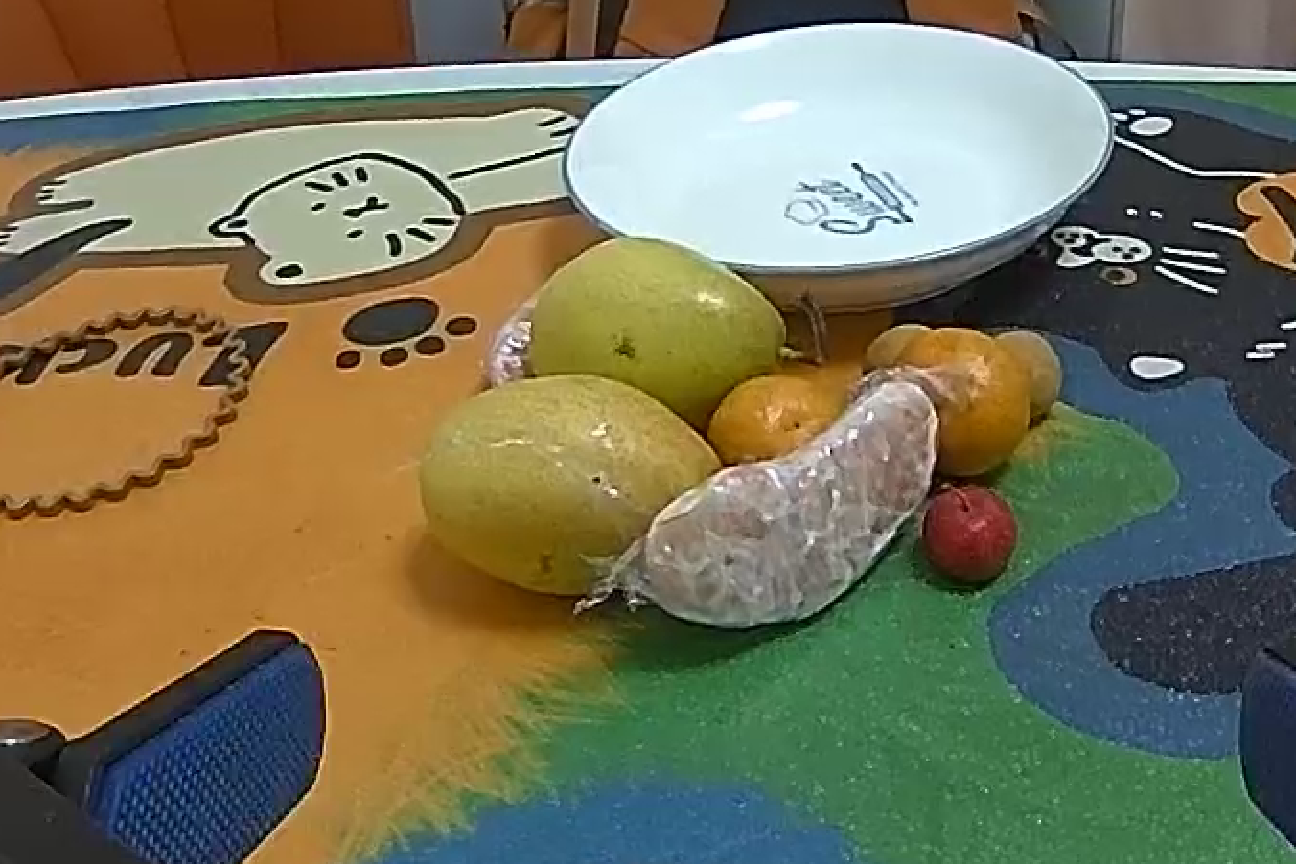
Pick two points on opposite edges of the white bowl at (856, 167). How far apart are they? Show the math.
Real span ≈ 20.3 cm
Edge pixels: (566, 180), (1108, 152)
Span in pixels = √((1108 - 566)² + (180 - 152)²) = 543 px
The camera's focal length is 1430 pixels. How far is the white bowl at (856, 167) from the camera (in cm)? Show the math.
Depth = focal length · real span / span in pixels = 1430 · 20.3 / 543 = 53.5 cm
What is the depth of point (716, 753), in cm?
34.9
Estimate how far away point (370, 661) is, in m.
0.383
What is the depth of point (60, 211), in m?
0.652
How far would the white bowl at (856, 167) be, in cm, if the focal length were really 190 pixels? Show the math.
Depth = focal length · real span / span in pixels = 190 · 20.3 / 543 = 7.1 cm
